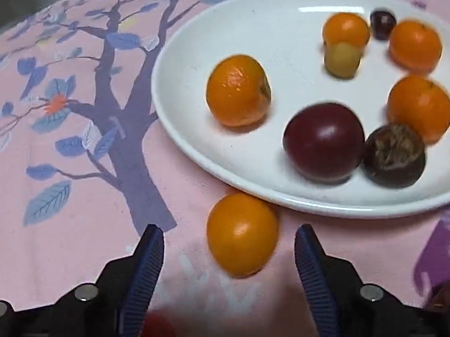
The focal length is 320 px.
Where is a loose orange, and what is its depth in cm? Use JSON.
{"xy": [242, 233], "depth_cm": 13.1}
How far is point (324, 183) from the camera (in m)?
0.163
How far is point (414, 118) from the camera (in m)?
0.156
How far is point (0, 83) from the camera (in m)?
0.313
